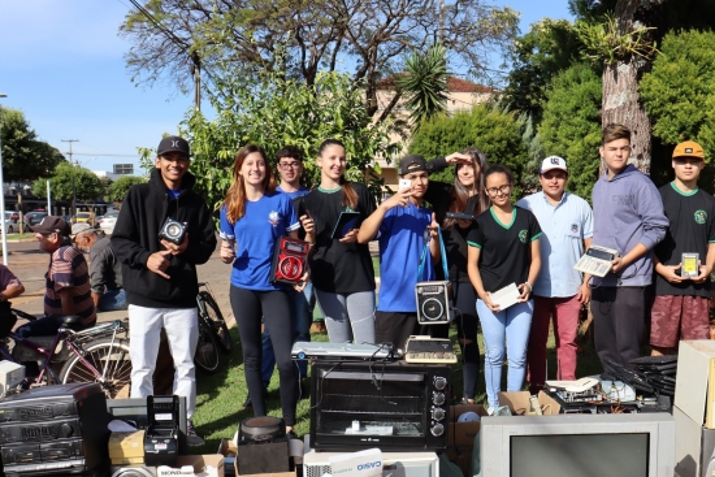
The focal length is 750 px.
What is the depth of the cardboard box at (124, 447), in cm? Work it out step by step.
Edges: (108, 448), (143, 448)
Real size ≈ 19.5 cm
Size in pixels = 143 − 108 = 35 px
Distance from the camera = focal length × real size / size in pixels = 750 × 19.5 / 35 = 417.9 cm
